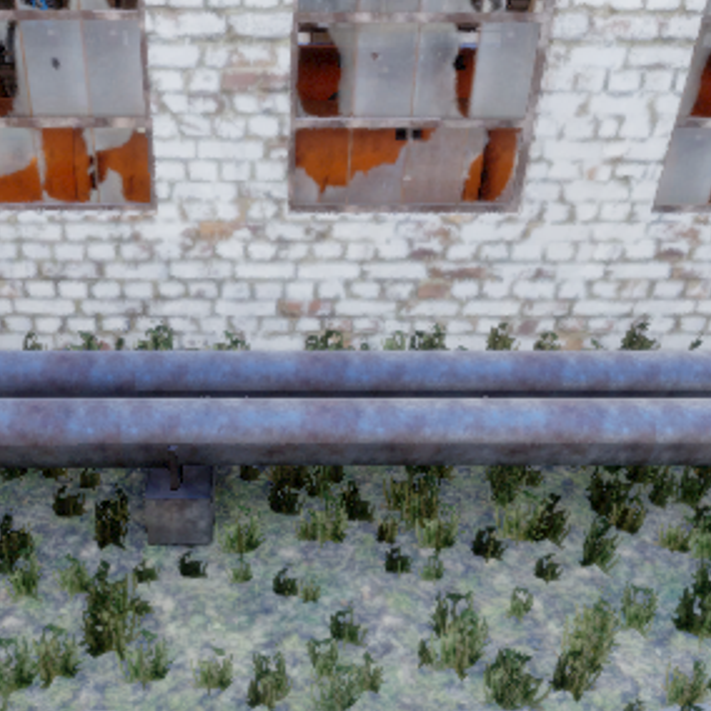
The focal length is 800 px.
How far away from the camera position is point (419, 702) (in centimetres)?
539

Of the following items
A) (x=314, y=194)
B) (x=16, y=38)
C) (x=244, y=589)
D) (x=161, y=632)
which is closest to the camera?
(x=161, y=632)

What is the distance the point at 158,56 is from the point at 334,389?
458 centimetres

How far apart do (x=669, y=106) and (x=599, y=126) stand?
794mm

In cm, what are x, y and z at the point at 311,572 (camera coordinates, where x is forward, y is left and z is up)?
(665, 38, -186)

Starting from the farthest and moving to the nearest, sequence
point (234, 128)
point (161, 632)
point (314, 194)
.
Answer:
point (314, 194) > point (234, 128) > point (161, 632)

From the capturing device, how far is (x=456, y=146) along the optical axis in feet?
43.8

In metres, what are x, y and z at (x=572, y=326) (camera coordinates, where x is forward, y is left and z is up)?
(11.43, -2.83, 0.28)

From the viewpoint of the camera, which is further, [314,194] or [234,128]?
[314,194]

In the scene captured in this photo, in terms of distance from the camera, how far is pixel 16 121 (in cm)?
970

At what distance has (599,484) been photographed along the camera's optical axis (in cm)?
779

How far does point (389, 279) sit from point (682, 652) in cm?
608

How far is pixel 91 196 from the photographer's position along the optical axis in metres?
12.7

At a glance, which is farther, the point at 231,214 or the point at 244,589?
the point at 231,214

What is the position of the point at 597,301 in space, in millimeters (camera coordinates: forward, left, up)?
(11335, -3109, 598)

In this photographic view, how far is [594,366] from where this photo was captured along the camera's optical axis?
791 centimetres

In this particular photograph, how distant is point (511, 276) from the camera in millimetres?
11055

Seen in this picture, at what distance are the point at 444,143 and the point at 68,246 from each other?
6108mm

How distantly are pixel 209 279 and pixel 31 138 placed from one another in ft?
14.1

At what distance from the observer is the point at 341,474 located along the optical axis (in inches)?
313

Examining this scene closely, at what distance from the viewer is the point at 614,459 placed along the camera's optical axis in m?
7.00

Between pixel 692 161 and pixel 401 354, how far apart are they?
55.5 feet

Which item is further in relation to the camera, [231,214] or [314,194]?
[314,194]
